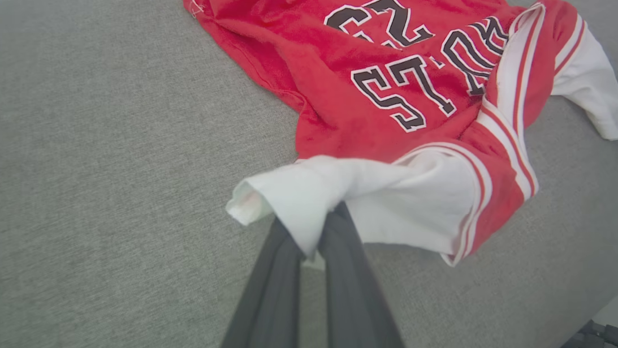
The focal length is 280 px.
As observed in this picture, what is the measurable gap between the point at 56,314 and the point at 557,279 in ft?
1.06

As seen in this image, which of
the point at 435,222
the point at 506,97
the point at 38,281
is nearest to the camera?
the point at 435,222

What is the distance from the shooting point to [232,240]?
7.06 inches

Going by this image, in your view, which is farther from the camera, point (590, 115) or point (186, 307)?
point (590, 115)

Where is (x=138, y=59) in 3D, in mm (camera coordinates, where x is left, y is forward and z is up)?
(144, 234, 97)

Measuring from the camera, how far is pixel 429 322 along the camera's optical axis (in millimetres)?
175

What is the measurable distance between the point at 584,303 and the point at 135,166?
1.105ft

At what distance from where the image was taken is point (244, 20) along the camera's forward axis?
0.24m

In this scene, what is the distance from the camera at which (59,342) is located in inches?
6.17

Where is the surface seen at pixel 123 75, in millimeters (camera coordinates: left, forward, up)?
(150, 226, 80)

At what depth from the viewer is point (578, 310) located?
0.619 feet

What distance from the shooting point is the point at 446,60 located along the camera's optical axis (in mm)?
224

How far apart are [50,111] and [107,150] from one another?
6.5 cm

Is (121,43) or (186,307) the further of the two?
(121,43)

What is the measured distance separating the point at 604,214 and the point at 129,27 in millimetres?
446

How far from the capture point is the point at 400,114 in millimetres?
213

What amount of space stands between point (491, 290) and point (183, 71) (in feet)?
0.93

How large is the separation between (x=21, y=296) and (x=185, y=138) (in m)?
0.13

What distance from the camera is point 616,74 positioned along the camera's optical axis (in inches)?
9.99

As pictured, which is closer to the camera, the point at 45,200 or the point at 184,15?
the point at 45,200

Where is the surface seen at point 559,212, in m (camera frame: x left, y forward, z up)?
(-0.197, 0.204, -0.031)

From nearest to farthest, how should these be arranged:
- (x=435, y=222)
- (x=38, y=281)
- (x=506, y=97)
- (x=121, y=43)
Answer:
(x=435, y=222) → (x=38, y=281) → (x=506, y=97) → (x=121, y=43)

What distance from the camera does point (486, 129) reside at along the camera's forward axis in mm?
190
